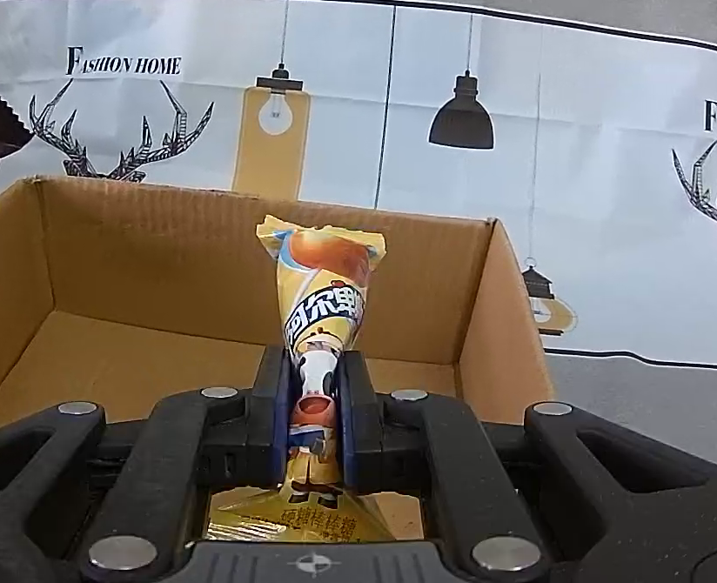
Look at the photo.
### Depth check: is the yellow candy packet at (323,291) in front of the open cardboard box at (79,256) from the camera's point of view?
Yes.

### Ranking the spot at pixel (252,350) and the spot at pixel (149,130) by distance from the camera, which comes out farther?
The spot at pixel (149,130).

### If you measured from the camera, would the spot at pixel (245,356) or the spot at pixel (565,176) be closer?
The spot at pixel (245,356).

### Depth check: which is nearer the camera, the spot at pixel (357,99) or the spot at pixel (181,514)?
The spot at pixel (181,514).

### How far into the scene is the spot at pixel (666,127), counting from the camera?
Roughly 21.1 inches.

### How far is the open cardboard box at (79,256) from the yellow candy packet at (323,291)?
Roughly 11.1 inches.

